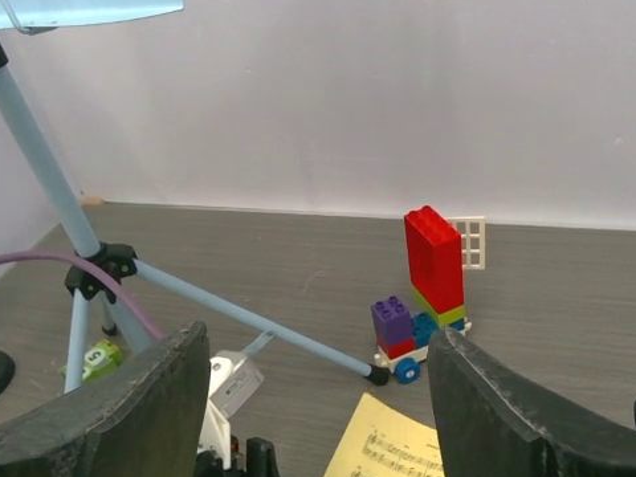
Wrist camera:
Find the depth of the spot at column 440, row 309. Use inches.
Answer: It's about 24.2in away.
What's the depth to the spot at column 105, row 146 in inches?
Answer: It's about 41.5in away.
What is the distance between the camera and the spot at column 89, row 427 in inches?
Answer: About 3.1in.
